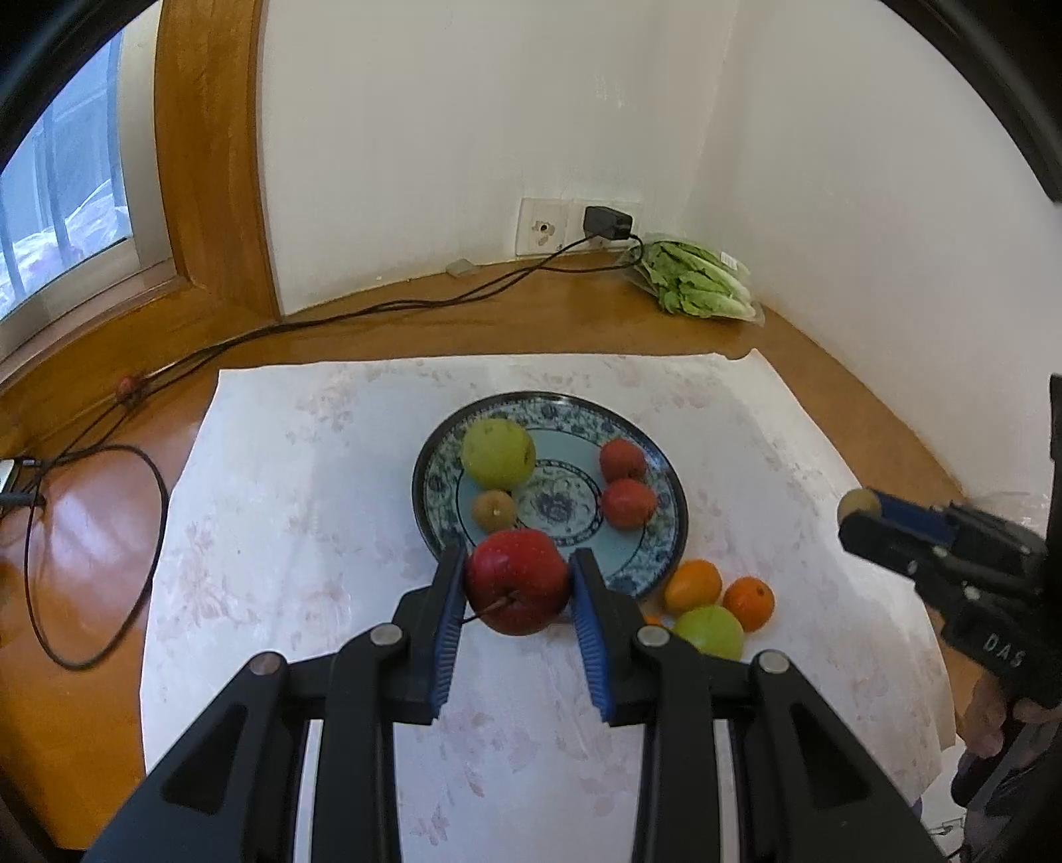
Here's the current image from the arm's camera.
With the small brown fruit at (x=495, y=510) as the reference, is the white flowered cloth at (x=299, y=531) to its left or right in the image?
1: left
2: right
1
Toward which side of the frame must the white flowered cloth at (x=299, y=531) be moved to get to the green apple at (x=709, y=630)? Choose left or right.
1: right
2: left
1
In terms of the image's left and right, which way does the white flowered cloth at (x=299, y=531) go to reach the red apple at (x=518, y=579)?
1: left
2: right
2
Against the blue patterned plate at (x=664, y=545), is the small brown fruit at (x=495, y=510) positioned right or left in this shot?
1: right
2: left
2
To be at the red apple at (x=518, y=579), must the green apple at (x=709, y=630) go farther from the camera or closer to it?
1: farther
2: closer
2
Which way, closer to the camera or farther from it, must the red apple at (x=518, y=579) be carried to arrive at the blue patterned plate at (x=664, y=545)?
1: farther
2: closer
1
